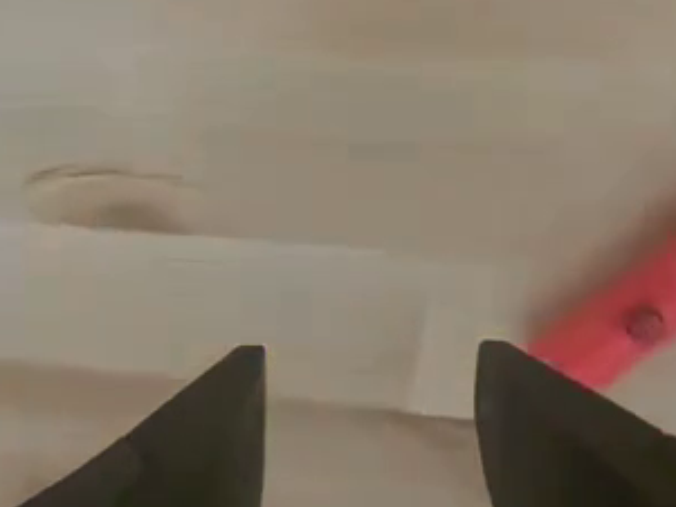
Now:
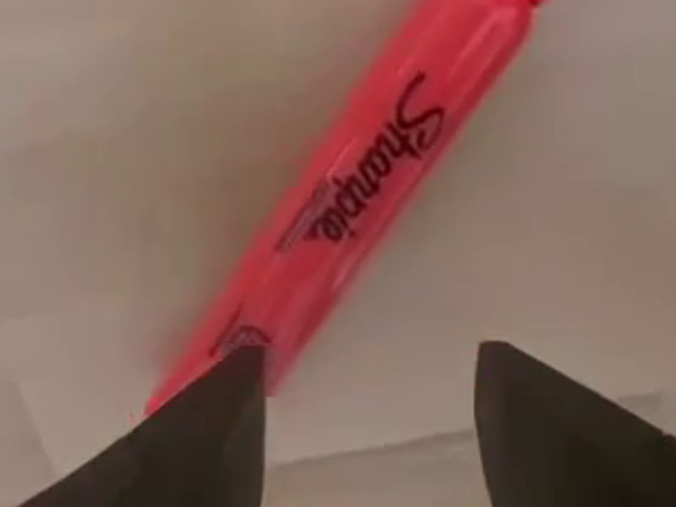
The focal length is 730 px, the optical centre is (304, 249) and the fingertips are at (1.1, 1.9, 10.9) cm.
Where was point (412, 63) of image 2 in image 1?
out of view
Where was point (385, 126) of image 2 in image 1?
out of view
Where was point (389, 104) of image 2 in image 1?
out of view
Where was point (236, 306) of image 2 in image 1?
[643, 294]
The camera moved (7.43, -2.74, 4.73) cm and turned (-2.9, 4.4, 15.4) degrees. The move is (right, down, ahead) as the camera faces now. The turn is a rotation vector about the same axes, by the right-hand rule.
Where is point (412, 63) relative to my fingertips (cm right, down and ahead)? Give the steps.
Same point in image 1: out of view, so can't triangulate
Estimated depth ≈ 10.7 cm
Right of the camera = (x - centre x) × depth / focal length = (412 - 304) × 10.7 / 730 = 1.6 cm
Down from the camera = (y - centre y) × depth / focal length = (63 - 249) × 10.7 / 730 = -2.7 cm
Offset = (right, down, depth) - fingertips = (1.6, -2.7, 10.7) - (1.1, 1.9, 10.9) = (0.5, -4.6, -0.2) cm
Would the fingertips close on that exact spot? no
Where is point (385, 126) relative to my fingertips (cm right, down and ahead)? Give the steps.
Same point in image 1: out of view, so can't triangulate
Estimated depth ≈ 10.9 cm
Right of the camera = (x - centre x) × depth / focal length = (385 - 304) × 10.9 / 730 = 1.2 cm
Down from the camera = (y - centre y) × depth / focal length = (126 - 249) × 10.9 / 730 = -1.8 cm
Offset = (right, down, depth) - fingertips = (1.2, -1.8, 10.9) - (1.1, 1.9, 10.9) = (0.1, -3.7, 0.0) cm
Would the fingertips close on that exact spot? no
